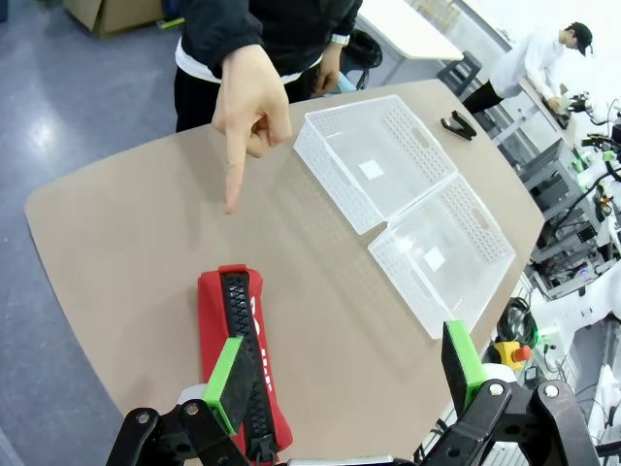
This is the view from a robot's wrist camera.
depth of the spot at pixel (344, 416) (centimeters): 42.7
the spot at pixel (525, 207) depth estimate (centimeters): 94.5
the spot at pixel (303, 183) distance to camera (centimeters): 57.0
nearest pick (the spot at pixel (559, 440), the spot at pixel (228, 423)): spot at pixel (559, 440)
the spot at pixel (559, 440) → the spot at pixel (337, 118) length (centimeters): 60.7
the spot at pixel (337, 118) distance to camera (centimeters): 60.8
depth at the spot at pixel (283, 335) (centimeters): 44.3
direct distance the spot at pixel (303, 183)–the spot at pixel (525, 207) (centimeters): 77.1
